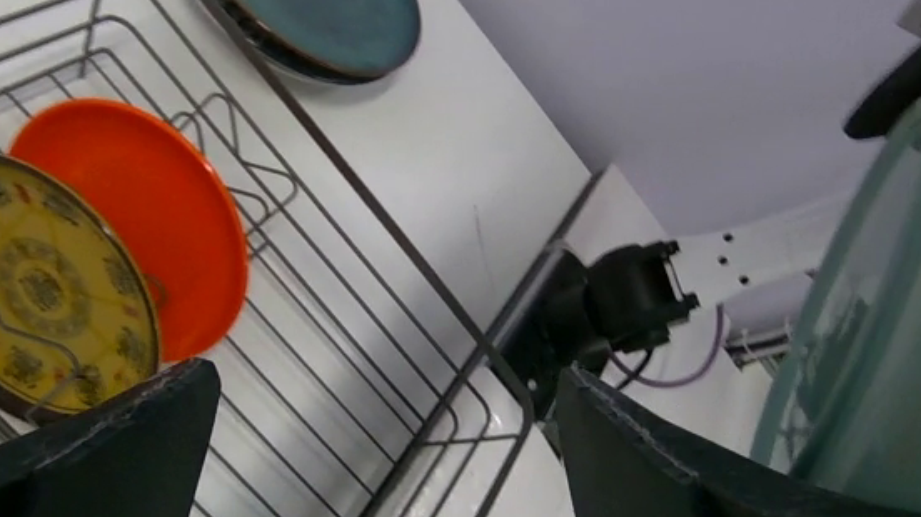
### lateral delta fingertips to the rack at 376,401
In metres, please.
0.02 metres left

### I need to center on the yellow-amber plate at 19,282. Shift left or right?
left

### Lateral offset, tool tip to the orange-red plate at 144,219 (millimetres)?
138 millimetres left

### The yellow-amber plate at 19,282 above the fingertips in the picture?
yes

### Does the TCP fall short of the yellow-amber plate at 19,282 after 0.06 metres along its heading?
yes

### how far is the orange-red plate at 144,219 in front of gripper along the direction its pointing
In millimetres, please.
176 millimetres

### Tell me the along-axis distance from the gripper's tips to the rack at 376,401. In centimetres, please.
18 centimetres

